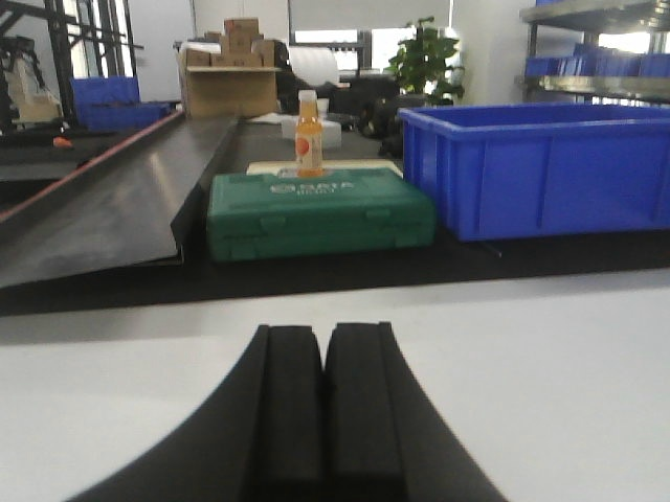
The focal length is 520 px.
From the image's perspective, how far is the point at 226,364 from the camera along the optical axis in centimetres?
56.9

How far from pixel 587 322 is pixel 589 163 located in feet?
0.874

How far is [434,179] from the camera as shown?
87.3cm

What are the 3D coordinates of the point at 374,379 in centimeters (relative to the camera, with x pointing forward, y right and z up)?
(9.3, 0.9, -2.7)

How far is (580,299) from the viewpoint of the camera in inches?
27.55

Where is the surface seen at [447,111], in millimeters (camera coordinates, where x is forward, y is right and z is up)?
(1055, 252, 237)

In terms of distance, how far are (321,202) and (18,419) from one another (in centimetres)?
45.9

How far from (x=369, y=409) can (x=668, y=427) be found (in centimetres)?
49.4

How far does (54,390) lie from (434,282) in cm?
49.9

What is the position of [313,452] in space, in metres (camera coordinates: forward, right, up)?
(0.078, -0.001, -0.034)

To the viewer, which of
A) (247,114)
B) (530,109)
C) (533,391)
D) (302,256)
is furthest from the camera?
(247,114)

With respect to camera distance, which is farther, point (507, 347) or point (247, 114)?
point (247, 114)

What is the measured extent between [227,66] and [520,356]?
2.367 meters

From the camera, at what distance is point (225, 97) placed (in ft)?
8.553

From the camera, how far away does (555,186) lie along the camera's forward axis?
0.790m

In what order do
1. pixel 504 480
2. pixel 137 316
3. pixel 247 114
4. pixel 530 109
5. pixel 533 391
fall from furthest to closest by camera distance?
1. pixel 247 114
2. pixel 530 109
3. pixel 137 316
4. pixel 533 391
5. pixel 504 480

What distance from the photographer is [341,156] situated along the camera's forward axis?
1.574m

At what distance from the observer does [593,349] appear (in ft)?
1.907

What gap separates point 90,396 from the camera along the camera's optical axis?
0.517 m

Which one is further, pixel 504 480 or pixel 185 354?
pixel 185 354

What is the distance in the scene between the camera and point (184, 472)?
0.068 meters

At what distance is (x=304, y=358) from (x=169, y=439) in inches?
1.19

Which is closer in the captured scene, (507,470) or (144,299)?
(507,470)
